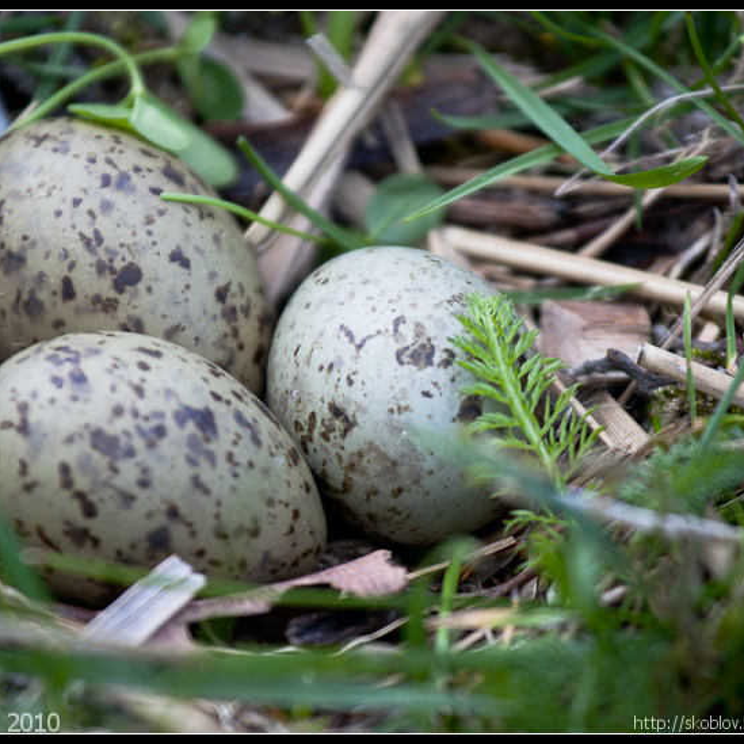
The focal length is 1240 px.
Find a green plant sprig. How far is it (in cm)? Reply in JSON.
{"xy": [519, 388], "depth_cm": 14.6}
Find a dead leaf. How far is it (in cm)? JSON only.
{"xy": [338, 577], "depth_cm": 14.5}
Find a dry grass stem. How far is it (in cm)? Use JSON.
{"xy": [615, 190], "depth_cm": 19.6}
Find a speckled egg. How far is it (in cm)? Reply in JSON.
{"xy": [141, 462], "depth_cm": 14.1}
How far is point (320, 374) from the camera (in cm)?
16.0
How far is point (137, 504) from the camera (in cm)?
14.0
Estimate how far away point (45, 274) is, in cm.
16.3
